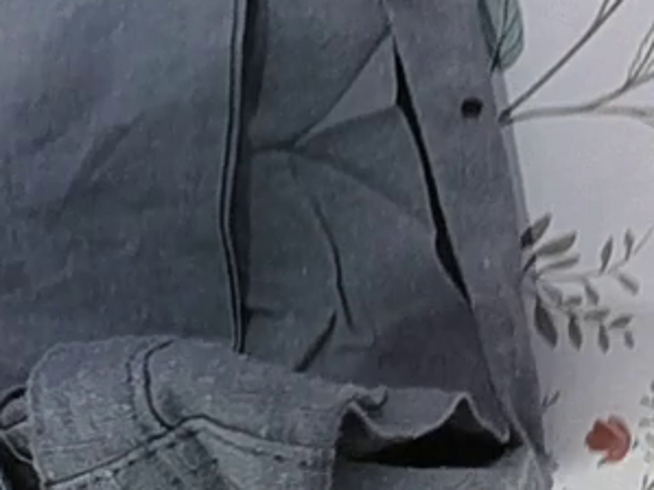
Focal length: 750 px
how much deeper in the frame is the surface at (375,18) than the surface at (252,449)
about 3.9 inches
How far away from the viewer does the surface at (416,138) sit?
about 7.4 inches
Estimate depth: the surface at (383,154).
about 7.6 inches
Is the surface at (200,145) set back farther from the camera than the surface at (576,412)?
yes
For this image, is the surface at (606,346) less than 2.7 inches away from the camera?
no
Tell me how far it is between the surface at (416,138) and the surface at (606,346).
about 2.8 inches
